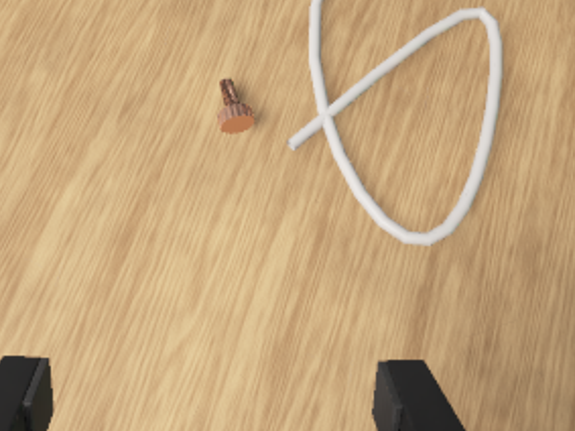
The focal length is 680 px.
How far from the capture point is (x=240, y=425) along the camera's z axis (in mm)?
317

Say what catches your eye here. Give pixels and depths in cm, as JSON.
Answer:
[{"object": "bolt", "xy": [234, 112], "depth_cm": 35.3}]

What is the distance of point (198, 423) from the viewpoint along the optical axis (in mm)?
318

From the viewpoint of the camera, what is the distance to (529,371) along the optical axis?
0.33 metres

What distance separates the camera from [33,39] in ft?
1.30

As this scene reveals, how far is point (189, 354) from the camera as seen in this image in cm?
32.9

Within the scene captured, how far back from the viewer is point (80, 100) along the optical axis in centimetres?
37.9

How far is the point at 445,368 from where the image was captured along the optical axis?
0.33 meters
